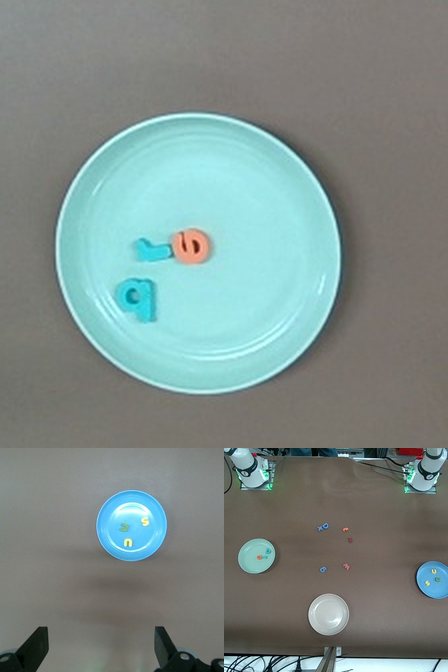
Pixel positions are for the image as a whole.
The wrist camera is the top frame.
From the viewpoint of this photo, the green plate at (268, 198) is 0.545m away.
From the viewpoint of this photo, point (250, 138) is 0.528m away.
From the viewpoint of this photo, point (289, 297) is 0.554m away.
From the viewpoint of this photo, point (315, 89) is 0.532m away.
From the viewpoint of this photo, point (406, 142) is 0.527m away.
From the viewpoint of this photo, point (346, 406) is 0.569m away.
